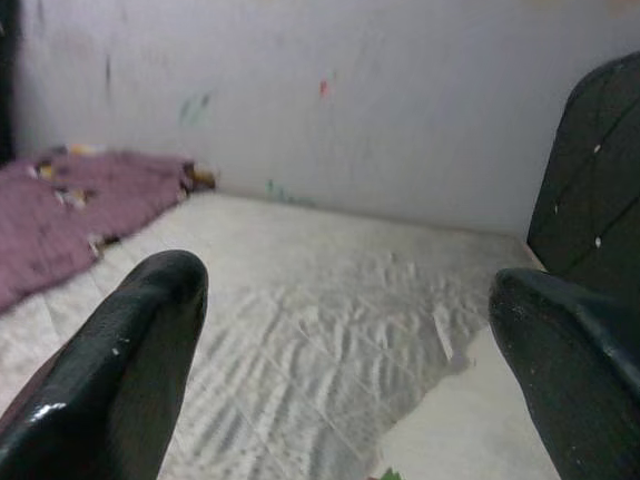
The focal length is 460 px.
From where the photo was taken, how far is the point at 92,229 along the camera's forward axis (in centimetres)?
110.2

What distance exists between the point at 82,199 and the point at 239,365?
32.56 inches

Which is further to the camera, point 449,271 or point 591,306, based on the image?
point 449,271

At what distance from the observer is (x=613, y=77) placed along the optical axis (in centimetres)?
106.6

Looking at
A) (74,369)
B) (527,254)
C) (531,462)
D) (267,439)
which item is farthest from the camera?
(527,254)

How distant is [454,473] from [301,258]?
2.506 feet

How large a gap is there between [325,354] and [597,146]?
789mm

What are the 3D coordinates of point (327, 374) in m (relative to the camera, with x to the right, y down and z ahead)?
(0.013, 0.220, 0.735)

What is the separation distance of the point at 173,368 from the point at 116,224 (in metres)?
1.185

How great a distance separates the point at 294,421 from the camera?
633 mm

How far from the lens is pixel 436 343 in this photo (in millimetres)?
850

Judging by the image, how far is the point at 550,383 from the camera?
7.9cm

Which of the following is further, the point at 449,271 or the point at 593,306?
the point at 449,271

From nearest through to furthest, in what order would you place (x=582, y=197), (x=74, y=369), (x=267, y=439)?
(x=74, y=369) < (x=267, y=439) < (x=582, y=197)

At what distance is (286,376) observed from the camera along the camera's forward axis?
71.8cm

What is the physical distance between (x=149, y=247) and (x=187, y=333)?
3.563 feet

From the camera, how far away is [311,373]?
28.88 inches

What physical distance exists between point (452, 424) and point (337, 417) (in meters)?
0.230

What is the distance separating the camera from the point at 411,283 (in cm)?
106.4

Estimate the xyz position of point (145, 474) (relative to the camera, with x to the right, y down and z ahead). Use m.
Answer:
(-0.028, 0.038, 0.072)

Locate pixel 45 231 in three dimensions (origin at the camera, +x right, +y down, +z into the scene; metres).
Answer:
(-0.654, -0.021, 1.077)

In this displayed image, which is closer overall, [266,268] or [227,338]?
[227,338]

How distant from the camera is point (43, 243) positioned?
101.6cm
